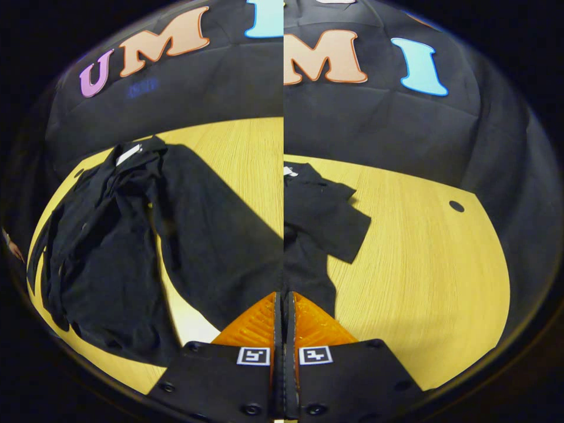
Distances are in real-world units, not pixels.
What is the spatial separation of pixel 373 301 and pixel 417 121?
56.8 cm

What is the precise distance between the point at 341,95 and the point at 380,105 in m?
0.13

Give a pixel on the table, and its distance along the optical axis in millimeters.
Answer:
(424, 276), 244 millimeters

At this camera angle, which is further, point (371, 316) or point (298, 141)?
point (298, 141)

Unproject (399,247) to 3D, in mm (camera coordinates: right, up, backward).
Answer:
(218, -70, -304)

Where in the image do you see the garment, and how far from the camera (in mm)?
(318, 229), 327 mm

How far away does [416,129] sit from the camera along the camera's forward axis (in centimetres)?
43.2

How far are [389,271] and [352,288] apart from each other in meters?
0.08

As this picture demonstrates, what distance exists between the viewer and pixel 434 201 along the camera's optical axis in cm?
41.5

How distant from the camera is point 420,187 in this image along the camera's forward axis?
475 millimetres

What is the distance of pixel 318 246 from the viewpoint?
30.6 centimetres

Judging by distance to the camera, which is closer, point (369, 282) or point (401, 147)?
point (369, 282)

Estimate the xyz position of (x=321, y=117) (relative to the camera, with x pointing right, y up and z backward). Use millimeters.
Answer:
(136, 372, -588)

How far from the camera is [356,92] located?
1.525 feet

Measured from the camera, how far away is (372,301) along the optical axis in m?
0.23

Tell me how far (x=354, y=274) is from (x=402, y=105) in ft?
1.82

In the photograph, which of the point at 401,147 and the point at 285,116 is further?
the point at 285,116

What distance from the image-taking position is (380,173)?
1.794 ft

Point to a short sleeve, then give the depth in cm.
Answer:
(345, 231), 33.1 cm

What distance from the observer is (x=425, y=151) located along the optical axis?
456 millimetres
